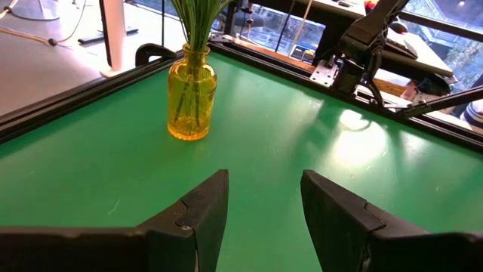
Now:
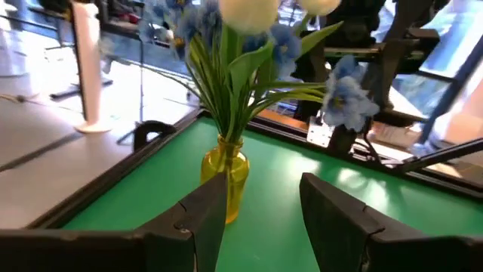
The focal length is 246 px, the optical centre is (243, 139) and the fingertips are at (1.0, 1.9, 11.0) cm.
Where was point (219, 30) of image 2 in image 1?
out of view
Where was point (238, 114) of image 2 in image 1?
[205, 17]
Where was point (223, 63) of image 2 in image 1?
out of view
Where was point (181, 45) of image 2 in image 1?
out of view
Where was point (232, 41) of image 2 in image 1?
out of view
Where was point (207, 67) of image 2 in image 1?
out of view
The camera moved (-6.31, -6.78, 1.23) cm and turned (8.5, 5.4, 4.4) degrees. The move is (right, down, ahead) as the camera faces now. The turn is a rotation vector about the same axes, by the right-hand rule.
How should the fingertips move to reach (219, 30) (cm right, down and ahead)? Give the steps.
In image 1: out of view, so can't triangulate
Depth ≈ 20.1 cm
Right of the camera = (x - centre x) × depth / focal length = (219 - 243) × 20.1 / 246 = -2.0 cm
Down from the camera = (y - centre y) × depth / focal length = (30 - 139) × 20.1 / 246 = -8.9 cm
Offset = (right, down, depth) - fingertips = (-2.0, -8.9, 20.1) - (1.0, 1.9, 11.0) = (-3.0, -10.8, 9.1) cm
Would the fingertips close on that exact spot? no
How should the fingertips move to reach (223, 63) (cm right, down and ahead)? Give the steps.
In image 1: out of view, so can't triangulate
Depth ≈ 21.9 cm
Right of the camera = (x - centre x) × depth / focal length = (223 - 243) × 21.9 / 246 = -1.8 cm
Down from the camera = (y - centre y) × depth / focal length = (63 - 139) × 21.9 / 246 = -6.8 cm
Offset = (right, down, depth) - fingertips = (-1.8, -6.8, 21.9) - (1.0, 1.9, 11.0) = (-2.8, -8.7, 10.9) cm
Would the fingertips close on that exact spot? no
